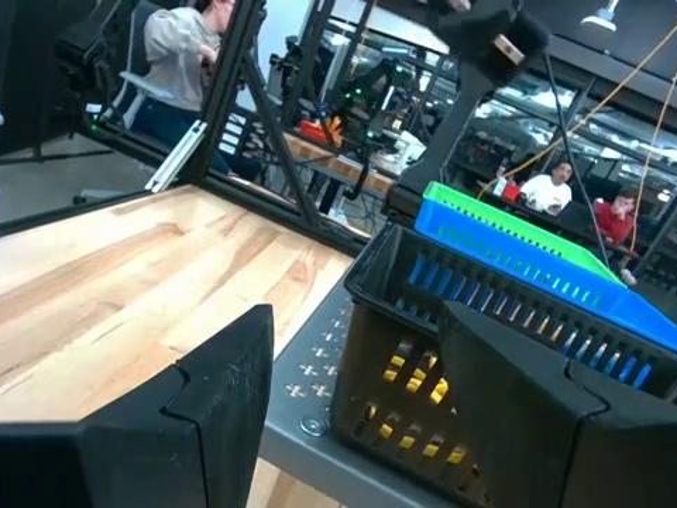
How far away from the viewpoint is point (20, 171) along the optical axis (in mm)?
2355

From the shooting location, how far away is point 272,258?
0.63 m

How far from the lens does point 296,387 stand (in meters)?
0.17

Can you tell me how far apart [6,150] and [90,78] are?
2.10 m

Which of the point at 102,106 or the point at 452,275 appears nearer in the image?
the point at 452,275

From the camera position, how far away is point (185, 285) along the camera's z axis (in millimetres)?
469

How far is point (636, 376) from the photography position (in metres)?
0.21

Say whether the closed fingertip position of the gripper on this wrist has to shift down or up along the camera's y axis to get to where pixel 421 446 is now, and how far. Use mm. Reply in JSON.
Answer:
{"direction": "down", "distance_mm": 44}

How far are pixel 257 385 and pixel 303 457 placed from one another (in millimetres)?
73

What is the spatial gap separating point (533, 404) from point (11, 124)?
9.537 ft

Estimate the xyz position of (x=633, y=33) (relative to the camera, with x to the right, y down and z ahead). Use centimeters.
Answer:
(246.1, -183.9, 386.2)

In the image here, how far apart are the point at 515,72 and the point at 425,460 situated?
1.272 feet

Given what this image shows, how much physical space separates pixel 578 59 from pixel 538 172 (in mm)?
1032

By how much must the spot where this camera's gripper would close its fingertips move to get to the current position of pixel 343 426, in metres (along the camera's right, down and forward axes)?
(-0.005, 0.039, 0.044)

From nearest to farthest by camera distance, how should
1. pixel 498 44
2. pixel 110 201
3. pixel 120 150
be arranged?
pixel 498 44, pixel 110 201, pixel 120 150

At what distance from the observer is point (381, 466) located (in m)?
0.15

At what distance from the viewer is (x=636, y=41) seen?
3.87 metres

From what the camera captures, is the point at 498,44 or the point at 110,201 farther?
the point at 110,201

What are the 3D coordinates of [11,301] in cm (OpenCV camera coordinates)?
(-25.2, 3.7, 34.3)

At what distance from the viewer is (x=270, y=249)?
0.66 meters

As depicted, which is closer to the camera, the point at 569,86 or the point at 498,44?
the point at 498,44

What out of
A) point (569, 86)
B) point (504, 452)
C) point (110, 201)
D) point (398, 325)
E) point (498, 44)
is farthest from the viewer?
point (569, 86)

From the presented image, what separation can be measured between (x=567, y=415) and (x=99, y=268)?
1.487 feet

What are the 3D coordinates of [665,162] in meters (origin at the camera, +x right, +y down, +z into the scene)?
(2.916, -0.813, 4.157)

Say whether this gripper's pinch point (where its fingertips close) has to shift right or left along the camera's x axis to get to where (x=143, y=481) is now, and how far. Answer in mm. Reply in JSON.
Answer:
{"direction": "left", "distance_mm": 26}

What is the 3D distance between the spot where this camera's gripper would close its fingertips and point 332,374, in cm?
8.6

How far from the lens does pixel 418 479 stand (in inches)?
5.99
